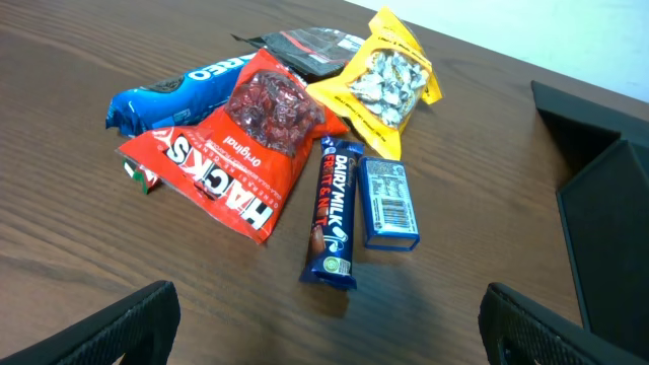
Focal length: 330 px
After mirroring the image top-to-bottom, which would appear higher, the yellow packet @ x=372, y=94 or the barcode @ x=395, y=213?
the barcode
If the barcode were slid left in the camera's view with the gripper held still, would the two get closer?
yes
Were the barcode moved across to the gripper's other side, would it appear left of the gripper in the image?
yes
